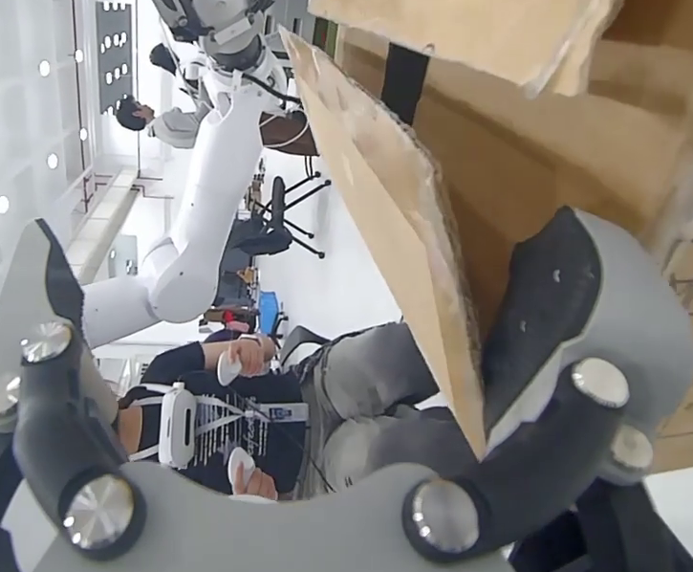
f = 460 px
In this image, which is closer: the spot at pixel column 663, row 297 or the spot at pixel column 141, row 74?
Answer: the spot at pixel column 663, row 297
In this image, which is closer: the spot at pixel column 568, row 415 or the spot at pixel column 262, row 408?
Answer: the spot at pixel column 568, row 415
In this image, which is closer: the spot at pixel column 125, row 36 or the spot at pixel column 634, row 55?
Answer: the spot at pixel column 634, row 55
In this image, is the spot at pixel column 646, row 380 over 12 centimetres away from the camera?
Answer: no
How far apart, point to point, are the spot at pixel column 141, row 74 and the spot at pixel column 568, row 415? Round it.
Answer: 724 centimetres
how far is it the spot at pixel column 262, row 408 to the spot at pixel column 634, row 55
Round it.
Answer: 119 centimetres
